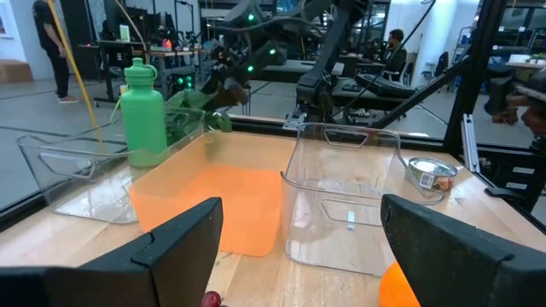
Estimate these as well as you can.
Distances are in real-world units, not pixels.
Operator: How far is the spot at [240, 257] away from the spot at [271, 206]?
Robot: 12.2 cm
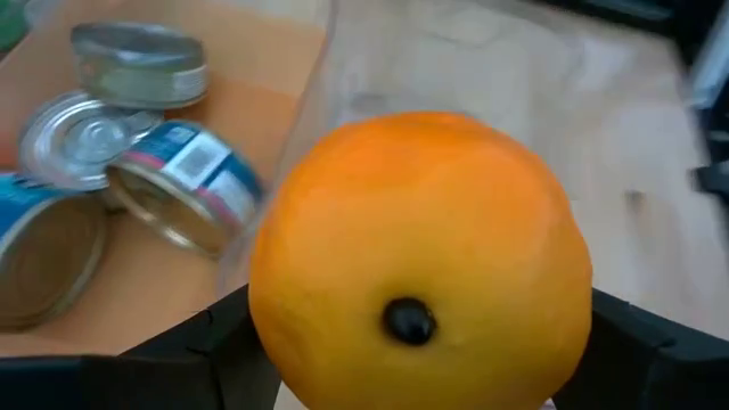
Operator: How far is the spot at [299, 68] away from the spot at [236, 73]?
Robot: 5.9 cm
